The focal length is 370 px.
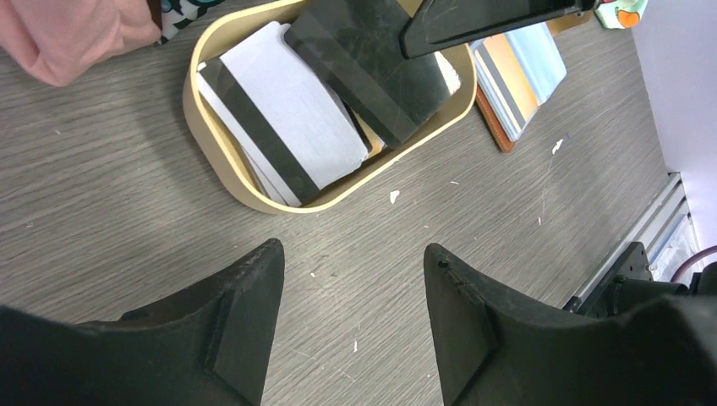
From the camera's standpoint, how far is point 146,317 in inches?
2.81

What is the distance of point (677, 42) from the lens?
500 mm

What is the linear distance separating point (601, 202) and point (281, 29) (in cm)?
42.5

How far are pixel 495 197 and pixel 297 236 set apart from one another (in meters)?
0.195

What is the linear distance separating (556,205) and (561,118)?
0.325 feet

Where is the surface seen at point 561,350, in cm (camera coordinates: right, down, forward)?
(2.7, 2.0, 4.9)

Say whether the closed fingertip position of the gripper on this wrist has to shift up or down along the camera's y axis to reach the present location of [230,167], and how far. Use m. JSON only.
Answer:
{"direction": "up", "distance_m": 0.035}

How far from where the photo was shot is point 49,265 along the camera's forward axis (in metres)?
0.159

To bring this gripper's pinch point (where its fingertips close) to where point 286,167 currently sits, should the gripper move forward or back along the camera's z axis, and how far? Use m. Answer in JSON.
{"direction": "forward", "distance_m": 0.046}

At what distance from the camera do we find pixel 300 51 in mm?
185

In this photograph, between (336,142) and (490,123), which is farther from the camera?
(490,123)

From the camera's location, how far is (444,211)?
292 mm

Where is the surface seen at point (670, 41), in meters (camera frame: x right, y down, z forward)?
(0.436, -0.228, 0.504)

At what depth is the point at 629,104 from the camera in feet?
1.647

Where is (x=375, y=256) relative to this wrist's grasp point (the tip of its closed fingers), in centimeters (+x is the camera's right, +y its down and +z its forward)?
(1.5, 1.8, 10.4)

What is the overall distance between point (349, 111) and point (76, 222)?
0.142m

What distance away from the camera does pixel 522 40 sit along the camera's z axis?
34.9 centimetres

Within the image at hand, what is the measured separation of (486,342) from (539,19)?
0.163 meters

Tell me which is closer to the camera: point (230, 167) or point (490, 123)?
point (230, 167)

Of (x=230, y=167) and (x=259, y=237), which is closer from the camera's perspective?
(x=230, y=167)

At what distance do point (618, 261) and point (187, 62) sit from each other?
498mm

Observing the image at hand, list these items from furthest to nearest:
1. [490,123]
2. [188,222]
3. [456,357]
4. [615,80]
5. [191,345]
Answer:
[615,80] > [490,123] > [188,222] > [456,357] > [191,345]

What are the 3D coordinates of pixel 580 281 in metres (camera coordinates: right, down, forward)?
(0.244, 0.083, 0.398)

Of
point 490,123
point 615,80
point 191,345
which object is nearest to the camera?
point 191,345

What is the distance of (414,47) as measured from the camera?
0.594 ft

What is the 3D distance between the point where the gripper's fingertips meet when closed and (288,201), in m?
0.064

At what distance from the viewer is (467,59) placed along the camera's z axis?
10.25 inches
